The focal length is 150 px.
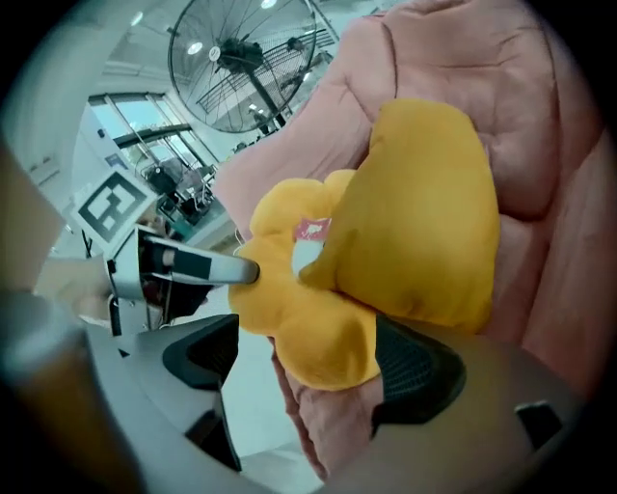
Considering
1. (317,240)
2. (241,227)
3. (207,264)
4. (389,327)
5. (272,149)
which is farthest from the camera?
(241,227)

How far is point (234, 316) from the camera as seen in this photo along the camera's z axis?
0.251ft

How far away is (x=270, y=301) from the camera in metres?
0.153

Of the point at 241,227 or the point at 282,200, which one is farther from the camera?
the point at 241,227

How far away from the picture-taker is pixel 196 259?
0.378 ft

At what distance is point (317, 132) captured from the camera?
256 millimetres

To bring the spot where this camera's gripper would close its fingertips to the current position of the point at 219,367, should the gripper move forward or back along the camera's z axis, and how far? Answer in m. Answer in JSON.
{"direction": "back", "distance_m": 0.052}

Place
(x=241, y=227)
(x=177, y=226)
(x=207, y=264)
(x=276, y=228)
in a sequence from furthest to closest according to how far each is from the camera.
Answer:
(x=177, y=226) > (x=241, y=227) > (x=276, y=228) > (x=207, y=264)

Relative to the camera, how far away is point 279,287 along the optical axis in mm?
161

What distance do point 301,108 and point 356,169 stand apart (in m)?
0.209

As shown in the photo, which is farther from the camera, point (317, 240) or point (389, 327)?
point (317, 240)

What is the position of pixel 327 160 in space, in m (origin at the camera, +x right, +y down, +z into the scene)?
(0.042, -0.166, 0.267)

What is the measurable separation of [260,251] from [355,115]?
1.145 feet

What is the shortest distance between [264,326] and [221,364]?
0.096 meters

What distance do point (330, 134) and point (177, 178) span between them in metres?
3.538

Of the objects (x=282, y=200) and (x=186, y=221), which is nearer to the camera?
(x=282, y=200)

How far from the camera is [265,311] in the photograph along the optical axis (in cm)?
15.0

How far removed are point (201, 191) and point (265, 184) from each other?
3538 millimetres

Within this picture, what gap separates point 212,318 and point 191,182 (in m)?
3.724

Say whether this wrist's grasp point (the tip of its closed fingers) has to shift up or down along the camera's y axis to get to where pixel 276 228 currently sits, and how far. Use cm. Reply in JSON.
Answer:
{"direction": "up", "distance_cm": 7.6}

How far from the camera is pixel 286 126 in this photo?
0.278 meters

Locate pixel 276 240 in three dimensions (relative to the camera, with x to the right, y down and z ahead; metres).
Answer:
(-0.044, -0.004, 0.213)

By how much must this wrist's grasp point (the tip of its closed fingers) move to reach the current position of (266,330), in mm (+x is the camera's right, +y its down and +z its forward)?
(-37, 45, 40)

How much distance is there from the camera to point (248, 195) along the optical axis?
269 millimetres

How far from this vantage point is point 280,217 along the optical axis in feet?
0.719

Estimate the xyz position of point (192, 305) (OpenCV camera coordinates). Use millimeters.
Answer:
(-133, 73, 138)

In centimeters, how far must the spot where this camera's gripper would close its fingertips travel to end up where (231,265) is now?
8.3
